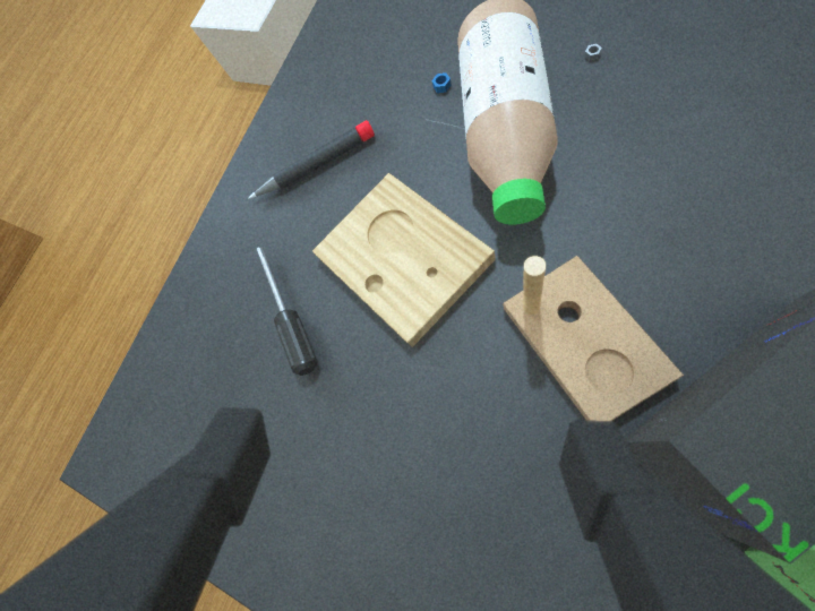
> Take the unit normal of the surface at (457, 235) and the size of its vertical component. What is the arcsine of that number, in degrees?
90°.
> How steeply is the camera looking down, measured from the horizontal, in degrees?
66°.
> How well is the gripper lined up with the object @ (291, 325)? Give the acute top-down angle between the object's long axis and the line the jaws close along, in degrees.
61°.
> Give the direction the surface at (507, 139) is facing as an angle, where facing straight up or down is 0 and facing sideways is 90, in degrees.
28°.
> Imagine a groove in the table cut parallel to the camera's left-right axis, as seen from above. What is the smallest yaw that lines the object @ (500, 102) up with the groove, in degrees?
89°.
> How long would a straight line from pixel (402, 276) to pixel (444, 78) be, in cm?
17 cm.
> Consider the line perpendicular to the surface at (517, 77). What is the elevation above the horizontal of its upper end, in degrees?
74°.
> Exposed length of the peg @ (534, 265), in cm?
6 cm.
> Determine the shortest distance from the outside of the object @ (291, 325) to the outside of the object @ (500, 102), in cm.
15 cm.
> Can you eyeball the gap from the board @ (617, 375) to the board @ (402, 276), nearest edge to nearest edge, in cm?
3 cm.
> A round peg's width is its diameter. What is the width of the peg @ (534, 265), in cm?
1 cm.
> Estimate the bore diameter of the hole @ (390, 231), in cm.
3 cm.
